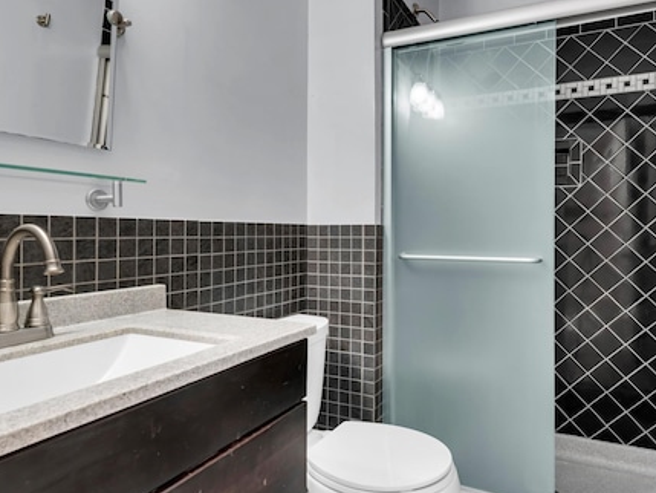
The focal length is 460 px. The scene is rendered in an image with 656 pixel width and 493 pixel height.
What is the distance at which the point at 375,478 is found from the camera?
1.25m

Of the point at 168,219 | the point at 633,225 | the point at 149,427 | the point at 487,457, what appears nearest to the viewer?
the point at 149,427

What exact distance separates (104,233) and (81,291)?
0.50 feet

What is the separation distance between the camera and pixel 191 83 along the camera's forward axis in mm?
1458

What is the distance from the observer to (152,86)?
1347 millimetres

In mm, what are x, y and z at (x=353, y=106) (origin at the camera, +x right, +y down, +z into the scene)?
(116, -581, 1890)

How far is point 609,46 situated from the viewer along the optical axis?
212 cm

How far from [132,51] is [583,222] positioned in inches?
80.9

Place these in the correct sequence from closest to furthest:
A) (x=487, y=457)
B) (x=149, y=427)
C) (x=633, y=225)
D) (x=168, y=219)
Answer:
1. (x=149, y=427)
2. (x=168, y=219)
3. (x=487, y=457)
4. (x=633, y=225)

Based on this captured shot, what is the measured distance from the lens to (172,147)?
1405 mm

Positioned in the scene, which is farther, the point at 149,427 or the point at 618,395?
the point at 618,395

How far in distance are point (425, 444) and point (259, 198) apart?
40.2 inches

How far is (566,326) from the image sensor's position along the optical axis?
2.23 meters

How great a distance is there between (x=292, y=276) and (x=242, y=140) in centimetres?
58

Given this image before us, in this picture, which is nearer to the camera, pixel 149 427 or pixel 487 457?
pixel 149 427

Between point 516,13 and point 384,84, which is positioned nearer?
point 516,13

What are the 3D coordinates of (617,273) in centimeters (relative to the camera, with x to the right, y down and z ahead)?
(143, 13, 210)

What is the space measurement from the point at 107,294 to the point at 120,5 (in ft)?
2.47

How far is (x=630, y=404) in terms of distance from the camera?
2090 millimetres

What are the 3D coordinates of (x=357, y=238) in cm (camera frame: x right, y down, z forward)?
(13, -3, 188)

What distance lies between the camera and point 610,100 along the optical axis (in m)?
2.10

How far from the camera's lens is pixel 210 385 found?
79cm

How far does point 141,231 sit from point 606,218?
6.71ft
